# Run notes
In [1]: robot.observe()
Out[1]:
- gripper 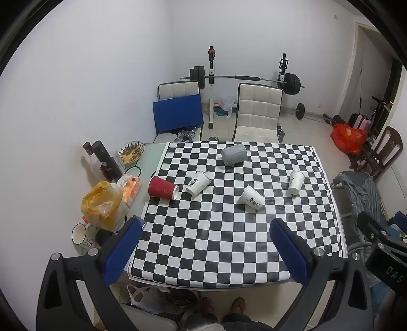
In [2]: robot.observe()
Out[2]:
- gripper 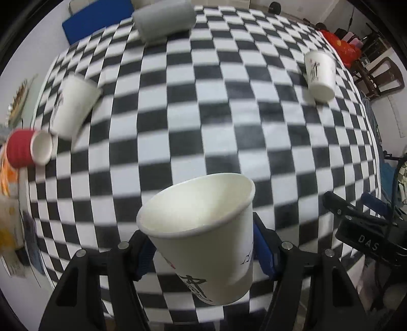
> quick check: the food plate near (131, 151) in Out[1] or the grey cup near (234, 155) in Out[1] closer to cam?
The grey cup
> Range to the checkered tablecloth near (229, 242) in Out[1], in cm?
~54.7 centimeters
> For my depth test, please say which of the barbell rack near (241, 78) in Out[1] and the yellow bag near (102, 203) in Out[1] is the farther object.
The barbell rack
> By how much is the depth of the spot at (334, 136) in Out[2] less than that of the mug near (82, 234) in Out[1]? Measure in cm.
25.6 centimeters
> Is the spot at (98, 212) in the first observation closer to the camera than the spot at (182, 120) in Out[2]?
No
